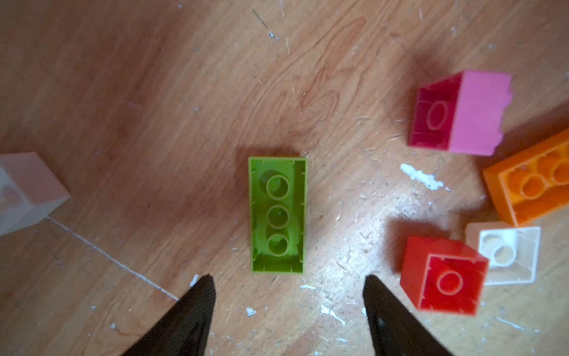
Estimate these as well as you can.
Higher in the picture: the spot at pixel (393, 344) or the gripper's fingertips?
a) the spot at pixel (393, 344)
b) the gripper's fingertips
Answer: b)
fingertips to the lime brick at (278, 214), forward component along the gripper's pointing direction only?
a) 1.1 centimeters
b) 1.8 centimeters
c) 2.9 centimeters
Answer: c)
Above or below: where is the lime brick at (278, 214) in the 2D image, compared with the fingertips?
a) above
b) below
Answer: a)
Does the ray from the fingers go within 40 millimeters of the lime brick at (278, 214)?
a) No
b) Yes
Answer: b)
